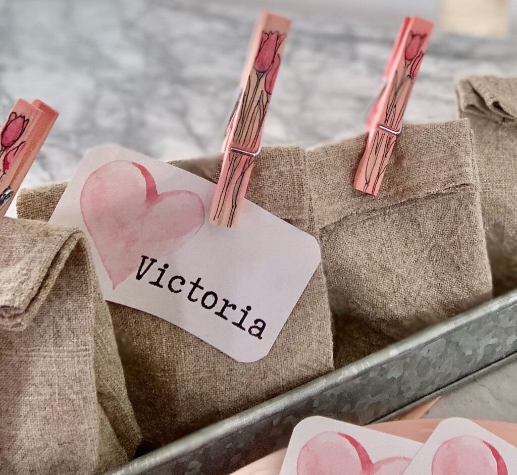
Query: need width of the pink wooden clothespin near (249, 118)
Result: It's about 0.010 meters across.
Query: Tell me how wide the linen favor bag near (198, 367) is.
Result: 0.112 meters, roughly.
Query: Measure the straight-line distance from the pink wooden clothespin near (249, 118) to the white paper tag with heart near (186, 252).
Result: Just about 0.049 meters.
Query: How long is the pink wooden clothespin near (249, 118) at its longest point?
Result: Estimated 0.068 meters.
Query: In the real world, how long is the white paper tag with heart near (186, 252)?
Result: I'd guess 0.091 meters.
